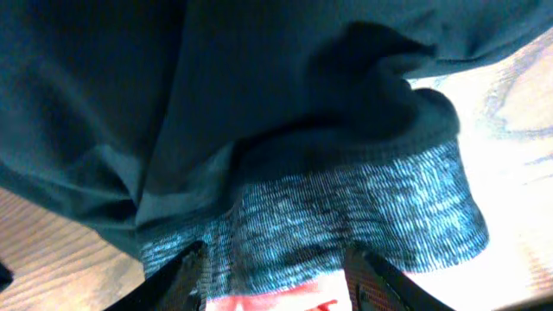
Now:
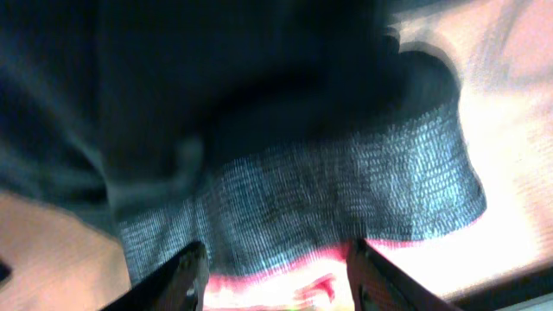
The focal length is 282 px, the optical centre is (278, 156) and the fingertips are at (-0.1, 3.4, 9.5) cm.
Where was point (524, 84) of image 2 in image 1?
[523, 137]
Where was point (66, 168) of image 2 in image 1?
[97, 183]
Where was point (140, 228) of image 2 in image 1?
[163, 243]
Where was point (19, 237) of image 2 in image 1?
[25, 241]
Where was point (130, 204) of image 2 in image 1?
[155, 222]
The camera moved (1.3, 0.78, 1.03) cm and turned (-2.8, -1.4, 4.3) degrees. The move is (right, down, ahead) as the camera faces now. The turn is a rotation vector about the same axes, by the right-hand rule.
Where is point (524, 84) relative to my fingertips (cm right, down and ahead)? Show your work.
Same point in image 1: (523, 137)
Lens distortion: small
Without the rotation = (523, 137) rotated by (2.8, 1.4, -4.3) degrees = (534, 103)
Shift in y = 103 − 84 = 19 px
Pixels from centre = 103 − 156 = -53 px
Depth = (focal length × move down − pixels from centre × move ahead) ÷ shift = (282 × 0.78 − (-53) × 1.03) ÷ 19 = (219.96 − (-54.59)) ÷ 19 = 274.55 ÷ 19 = 14.5 cm
Right of the camera ≈ 12.9 cm
Down from the camera ≈ -3.8 cm
Offset = (right, down, depth) − fingertips = (12.9, -3.8, 14.5) − (-0.1, 3.4, 9.5) = (13.0, -7.2, 5.0) cm
If I closed now, would that point be between the fingertips? no
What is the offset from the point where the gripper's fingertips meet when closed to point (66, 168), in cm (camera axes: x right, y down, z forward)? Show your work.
Same point in image 1: (97, 183)
Lens distortion: small
Without the rotation = (97, 183) rotated by (2.8, 1.4, -4.3) degrees = (109, 182)
Shift in x = 109 − 66 = 43 px
Pixels from centre = 109 − 278 = -169 px
Depth = (focal length × move right − pixels from centre × move ahead) ÷ shift = (282 × 1.3 − (-169) × 1.03) ÷ 43 = (366.6 − (-174.07)) ÷ 43 = 540.67 ÷ 43 = 12.6 cm
Right of the camera = (x − centre x) × depth ÷ focal length = (66 − 278) × 12.6 ÷ 282 = -9.5 cm
Down from the camera = (y − centre y) × depth ÷ focal length = (168 − 156) × 12.6 ÷ 282 = 0.5 cm
Offset = (right, down, depth) − fingertips = (-9.5, 0.5, 12.6) − (-0.1, 3.4, 9.5) = (-9.4, -2.9, 3.1) cm
If I closed now, would that point be between the fingertips? no
